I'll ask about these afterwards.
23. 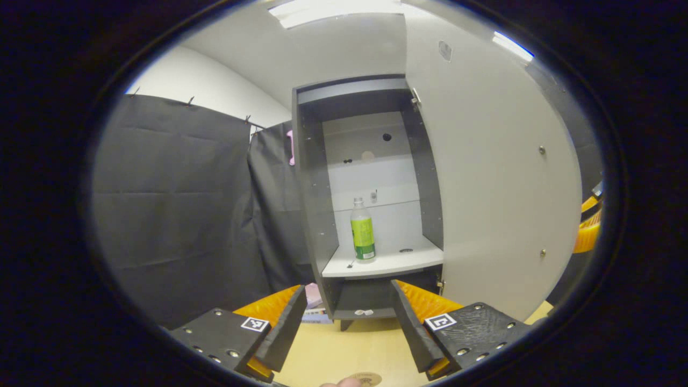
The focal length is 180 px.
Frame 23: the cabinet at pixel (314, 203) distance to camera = 52 cm
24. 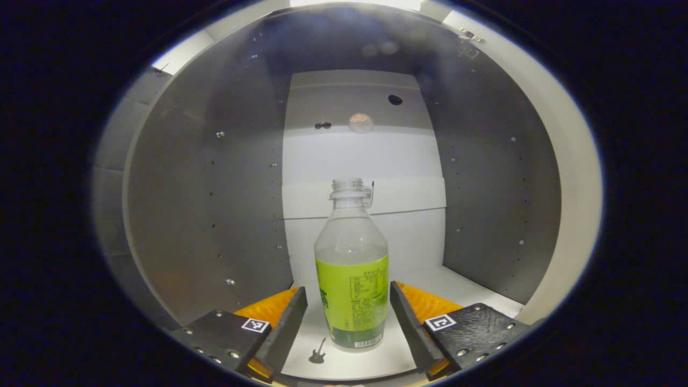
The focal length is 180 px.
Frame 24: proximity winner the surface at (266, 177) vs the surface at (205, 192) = The surface at (205, 192)
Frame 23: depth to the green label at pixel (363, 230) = 50 cm
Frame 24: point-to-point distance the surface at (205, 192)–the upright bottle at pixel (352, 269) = 15 cm
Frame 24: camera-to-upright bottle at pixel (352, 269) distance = 12 cm
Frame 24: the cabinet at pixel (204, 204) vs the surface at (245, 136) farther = The surface at (245, 136)
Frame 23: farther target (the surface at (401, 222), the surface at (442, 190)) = The surface at (401, 222)
